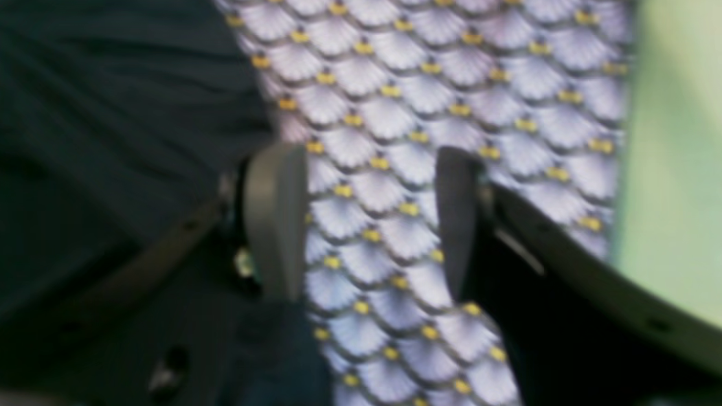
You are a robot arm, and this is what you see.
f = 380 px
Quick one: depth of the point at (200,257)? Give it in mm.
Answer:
76 mm
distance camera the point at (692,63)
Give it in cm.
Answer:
20.6 cm
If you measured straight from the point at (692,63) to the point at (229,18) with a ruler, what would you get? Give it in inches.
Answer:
10.4 in
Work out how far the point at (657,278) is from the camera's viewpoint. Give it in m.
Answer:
0.203 m
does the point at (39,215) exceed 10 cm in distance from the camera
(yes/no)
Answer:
yes
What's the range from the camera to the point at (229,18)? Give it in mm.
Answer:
211 mm
